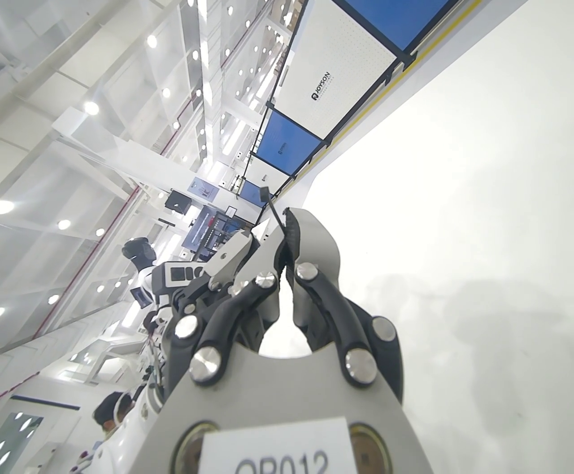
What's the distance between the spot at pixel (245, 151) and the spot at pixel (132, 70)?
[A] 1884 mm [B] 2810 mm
B
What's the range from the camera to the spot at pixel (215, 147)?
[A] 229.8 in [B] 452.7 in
A
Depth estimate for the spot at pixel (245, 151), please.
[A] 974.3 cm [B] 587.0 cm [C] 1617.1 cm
B
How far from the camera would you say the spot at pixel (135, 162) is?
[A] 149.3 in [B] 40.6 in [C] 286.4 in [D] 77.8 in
A
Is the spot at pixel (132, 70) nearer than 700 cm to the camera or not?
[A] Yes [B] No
A
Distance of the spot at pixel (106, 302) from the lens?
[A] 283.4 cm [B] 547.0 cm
B
